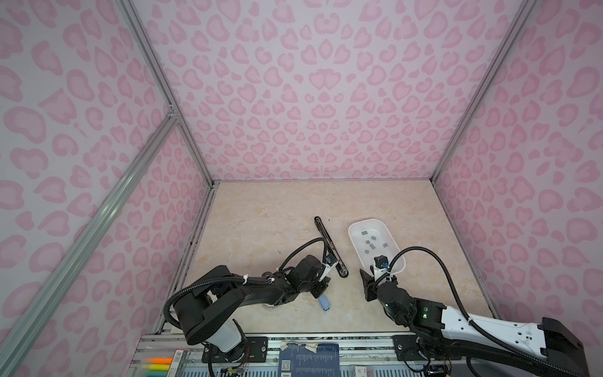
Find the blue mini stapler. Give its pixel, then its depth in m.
(325, 303), 0.813 m
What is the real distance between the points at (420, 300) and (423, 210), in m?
0.596
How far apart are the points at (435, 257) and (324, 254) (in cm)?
31.7
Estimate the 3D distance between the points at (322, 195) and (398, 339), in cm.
66.7
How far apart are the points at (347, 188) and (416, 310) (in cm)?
69.3
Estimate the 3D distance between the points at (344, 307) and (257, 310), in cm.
30.9
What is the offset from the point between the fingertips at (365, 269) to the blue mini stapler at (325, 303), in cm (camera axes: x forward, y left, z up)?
0.9, 13.8, -12.3
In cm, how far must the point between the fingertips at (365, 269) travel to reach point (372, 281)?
8.6
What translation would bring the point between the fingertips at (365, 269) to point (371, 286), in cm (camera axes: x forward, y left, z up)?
-10.7, 0.9, -1.9
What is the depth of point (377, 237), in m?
1.009
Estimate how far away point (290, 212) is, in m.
1.110
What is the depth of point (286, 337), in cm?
78.3
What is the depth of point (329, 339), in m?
0.776
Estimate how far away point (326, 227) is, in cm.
103.5
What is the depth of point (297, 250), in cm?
66.4
